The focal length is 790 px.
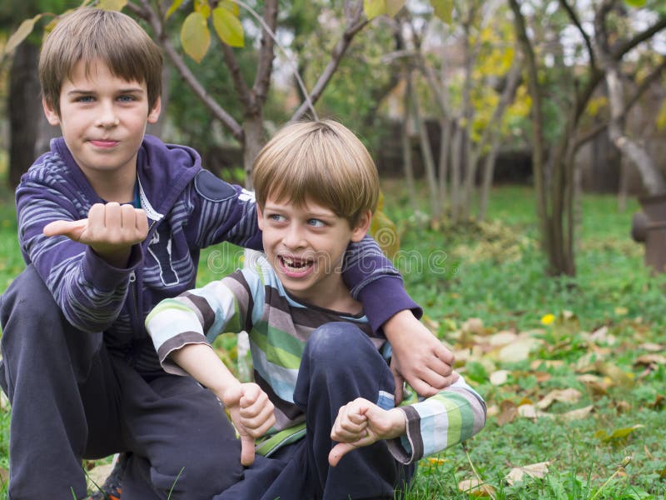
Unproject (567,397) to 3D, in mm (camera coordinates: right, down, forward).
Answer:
(757, 477, 2562)

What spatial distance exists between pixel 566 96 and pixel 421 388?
6.00 m

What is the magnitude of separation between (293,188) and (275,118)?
7.14 m

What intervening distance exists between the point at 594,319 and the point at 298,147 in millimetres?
2442

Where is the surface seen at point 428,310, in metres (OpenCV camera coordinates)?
(0.47, 0.30, 3.95)

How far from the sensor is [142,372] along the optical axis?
191 cm

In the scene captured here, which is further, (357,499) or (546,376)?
(546,376)

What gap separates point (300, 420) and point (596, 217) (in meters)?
8.78

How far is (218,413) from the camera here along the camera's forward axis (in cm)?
184

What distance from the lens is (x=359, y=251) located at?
184cm

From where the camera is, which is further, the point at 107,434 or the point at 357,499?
the point at 107,434

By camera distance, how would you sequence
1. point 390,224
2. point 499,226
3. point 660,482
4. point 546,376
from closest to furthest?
point 660,482, point 390,224, point 546,376, point 499,226

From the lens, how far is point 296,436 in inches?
66.5

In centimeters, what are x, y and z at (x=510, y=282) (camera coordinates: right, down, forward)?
(104, 19, 465)

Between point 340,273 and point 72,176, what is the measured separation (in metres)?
0.65

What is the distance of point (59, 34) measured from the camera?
1.78 metres

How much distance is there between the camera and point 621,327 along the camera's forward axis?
349cm

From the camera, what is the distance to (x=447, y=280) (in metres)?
4.81

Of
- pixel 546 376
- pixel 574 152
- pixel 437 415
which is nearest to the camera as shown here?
pixel 437 415

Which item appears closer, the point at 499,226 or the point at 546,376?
the point at 546,376

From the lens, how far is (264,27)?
8.11 feet

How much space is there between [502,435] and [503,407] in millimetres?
244

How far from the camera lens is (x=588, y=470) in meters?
1.89
